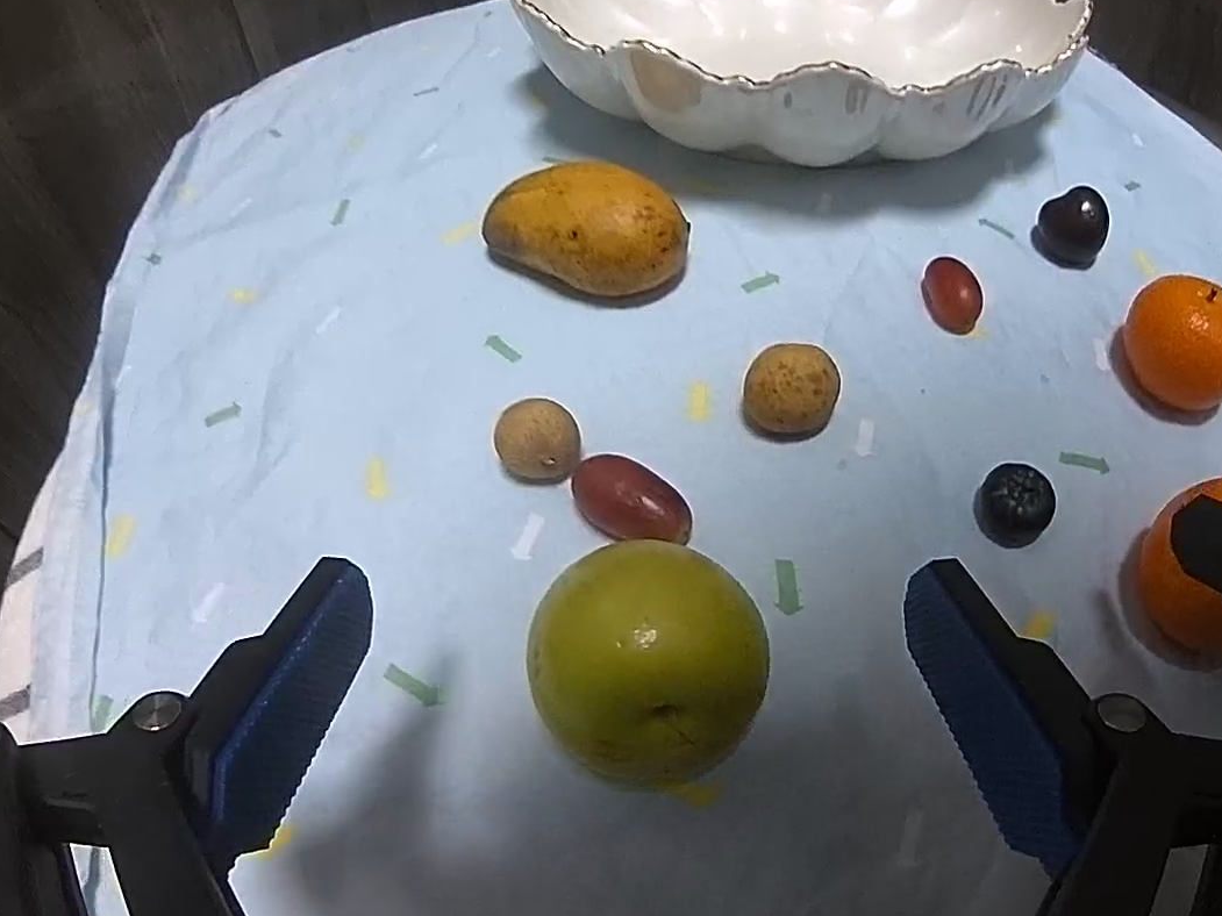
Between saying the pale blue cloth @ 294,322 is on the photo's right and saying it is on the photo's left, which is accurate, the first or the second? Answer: The second
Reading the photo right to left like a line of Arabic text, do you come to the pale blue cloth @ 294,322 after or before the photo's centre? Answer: After
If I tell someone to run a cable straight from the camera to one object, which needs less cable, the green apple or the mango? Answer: The green apple
